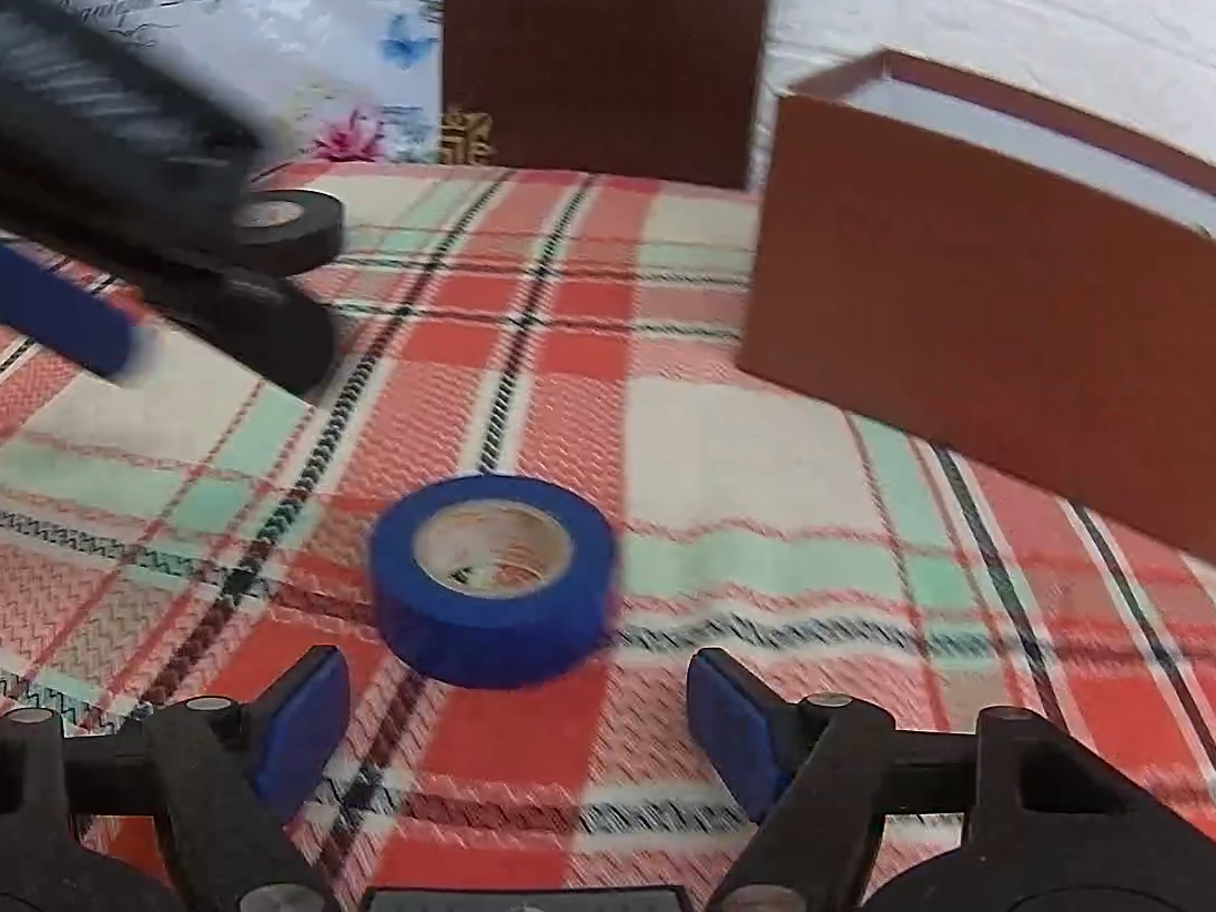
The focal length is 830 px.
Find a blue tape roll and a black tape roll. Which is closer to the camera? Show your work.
Blue tape roll: at (493, 593), depth ≈ 16.8 cm
Black tape roll: at (296, 229), depth ≈ 35.8 cm
Compare the depths: 16.8 < 35.8
Closer: blue tape roll
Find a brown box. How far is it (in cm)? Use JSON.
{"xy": [1062, 365], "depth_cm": 21.7}
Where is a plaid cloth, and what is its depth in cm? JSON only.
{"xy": [796, 487], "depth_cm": 23.3}
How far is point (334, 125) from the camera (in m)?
0.516
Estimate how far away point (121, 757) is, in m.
0.081
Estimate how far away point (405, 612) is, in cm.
16.5
